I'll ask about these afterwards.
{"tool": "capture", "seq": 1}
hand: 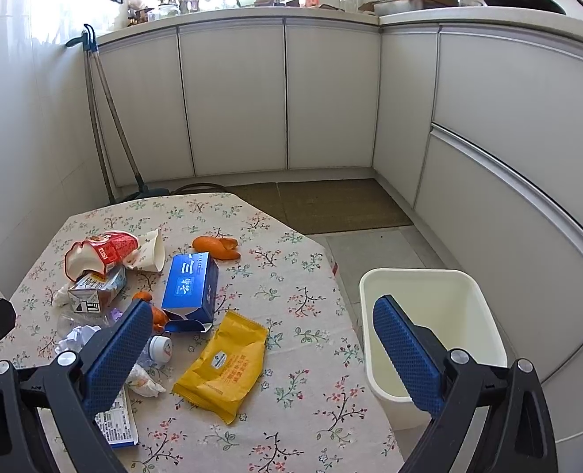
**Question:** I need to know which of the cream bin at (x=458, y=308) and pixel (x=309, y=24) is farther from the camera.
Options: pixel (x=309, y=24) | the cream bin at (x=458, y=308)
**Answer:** pixel (x=309, y=24)

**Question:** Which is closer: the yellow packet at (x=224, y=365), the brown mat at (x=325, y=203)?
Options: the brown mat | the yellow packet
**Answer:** the yellow packet

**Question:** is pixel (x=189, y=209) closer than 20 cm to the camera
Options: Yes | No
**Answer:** No

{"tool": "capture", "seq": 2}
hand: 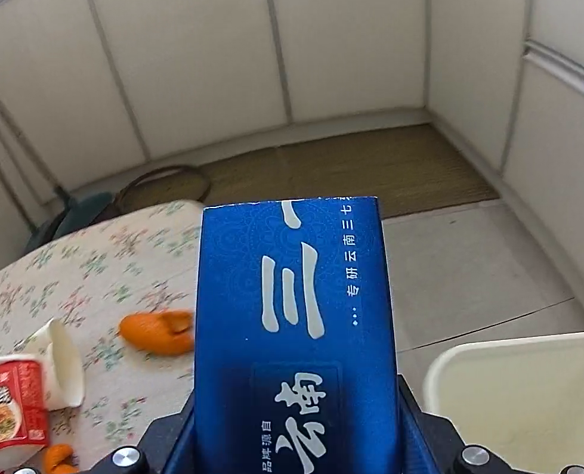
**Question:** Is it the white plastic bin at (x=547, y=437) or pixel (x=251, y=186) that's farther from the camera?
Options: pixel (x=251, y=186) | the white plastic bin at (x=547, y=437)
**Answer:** pixel (x=251, y=186)

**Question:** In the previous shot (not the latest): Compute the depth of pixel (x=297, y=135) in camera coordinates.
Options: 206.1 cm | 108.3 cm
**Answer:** 108.3 cm

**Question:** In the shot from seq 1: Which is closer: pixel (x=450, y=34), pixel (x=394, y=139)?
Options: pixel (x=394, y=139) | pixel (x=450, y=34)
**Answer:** pixel (x=450, y=34)

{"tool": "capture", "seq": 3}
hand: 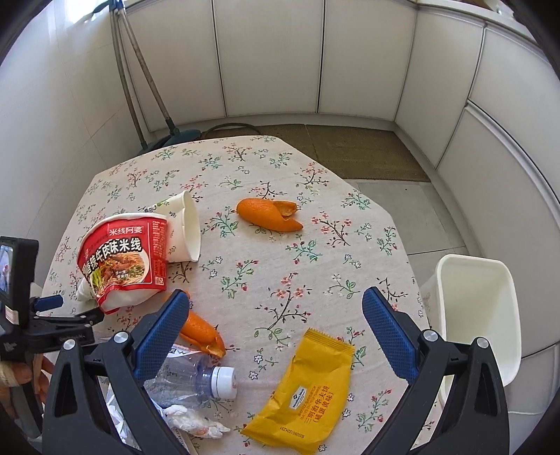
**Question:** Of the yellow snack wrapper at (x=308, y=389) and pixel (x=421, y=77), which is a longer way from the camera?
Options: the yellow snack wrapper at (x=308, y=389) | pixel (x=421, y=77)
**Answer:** pixel (x=421, y=77)

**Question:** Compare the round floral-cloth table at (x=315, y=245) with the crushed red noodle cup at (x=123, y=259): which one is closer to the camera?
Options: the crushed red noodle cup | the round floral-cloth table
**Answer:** the crushed red noodle cup

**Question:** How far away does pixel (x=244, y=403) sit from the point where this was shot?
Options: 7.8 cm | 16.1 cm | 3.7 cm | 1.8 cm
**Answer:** 16.1 cm

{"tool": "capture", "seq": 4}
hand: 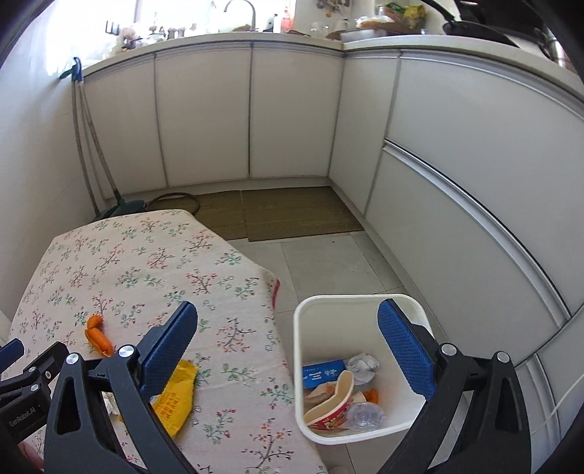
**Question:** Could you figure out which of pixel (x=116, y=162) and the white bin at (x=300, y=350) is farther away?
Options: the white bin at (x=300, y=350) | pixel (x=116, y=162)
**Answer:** pixel (x=116, y=162)

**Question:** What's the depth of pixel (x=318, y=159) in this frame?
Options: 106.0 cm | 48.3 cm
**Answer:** 106.0 cm

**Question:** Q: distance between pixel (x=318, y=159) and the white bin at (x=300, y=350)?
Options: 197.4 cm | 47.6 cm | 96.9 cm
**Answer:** 96.9 cm

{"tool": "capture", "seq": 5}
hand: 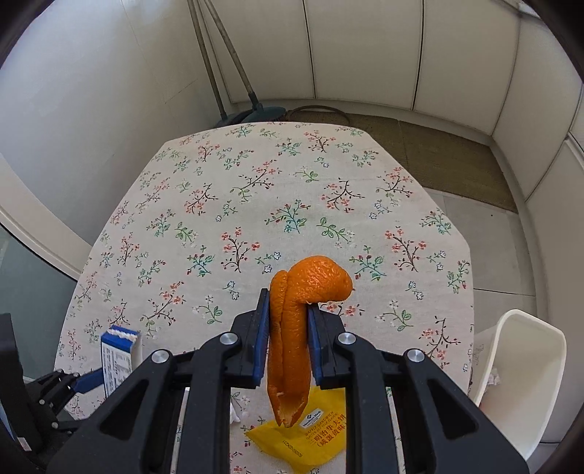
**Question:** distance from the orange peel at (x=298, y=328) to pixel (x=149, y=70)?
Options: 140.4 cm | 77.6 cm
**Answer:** 77.6 cm

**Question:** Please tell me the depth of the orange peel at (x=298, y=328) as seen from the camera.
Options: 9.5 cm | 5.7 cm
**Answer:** 9.5 cm

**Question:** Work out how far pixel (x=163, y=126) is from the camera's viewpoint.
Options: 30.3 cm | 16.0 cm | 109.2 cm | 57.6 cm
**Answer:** 57.6 cm

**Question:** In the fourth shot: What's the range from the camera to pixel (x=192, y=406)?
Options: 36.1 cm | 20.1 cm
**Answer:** 20.1 cm

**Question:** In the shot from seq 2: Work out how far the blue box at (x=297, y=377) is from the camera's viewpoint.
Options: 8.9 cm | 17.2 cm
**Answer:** 8.9 cm

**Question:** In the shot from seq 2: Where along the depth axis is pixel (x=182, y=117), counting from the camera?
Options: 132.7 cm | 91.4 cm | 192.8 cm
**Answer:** 91.4 cm

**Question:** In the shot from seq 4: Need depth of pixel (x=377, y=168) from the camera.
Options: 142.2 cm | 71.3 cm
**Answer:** 71.3 cm

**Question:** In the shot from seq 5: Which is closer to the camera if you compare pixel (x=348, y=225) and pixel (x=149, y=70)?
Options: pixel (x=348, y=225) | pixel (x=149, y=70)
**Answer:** pixel (x=348, y=225)

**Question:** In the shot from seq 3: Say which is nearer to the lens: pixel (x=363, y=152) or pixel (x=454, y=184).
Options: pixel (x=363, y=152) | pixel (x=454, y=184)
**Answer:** pixel (x=454, y=184)

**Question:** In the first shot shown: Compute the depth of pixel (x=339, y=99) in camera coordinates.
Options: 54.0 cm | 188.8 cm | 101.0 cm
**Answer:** 101.0 cm

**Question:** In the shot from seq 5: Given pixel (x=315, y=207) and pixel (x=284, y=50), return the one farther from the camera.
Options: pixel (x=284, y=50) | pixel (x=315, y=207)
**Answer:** pixel (x=284, y=50)

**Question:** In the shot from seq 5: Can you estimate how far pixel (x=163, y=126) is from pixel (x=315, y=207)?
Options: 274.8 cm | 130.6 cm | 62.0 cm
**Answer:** 62.0 cm

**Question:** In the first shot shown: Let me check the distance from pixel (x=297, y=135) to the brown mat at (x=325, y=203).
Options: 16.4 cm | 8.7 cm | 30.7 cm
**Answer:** 30.7 cm

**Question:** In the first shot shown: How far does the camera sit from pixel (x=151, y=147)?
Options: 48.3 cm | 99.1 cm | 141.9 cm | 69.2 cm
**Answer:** 99.1 cm

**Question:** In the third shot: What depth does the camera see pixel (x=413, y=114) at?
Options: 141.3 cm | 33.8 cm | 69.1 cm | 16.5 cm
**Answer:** 69.1 cm

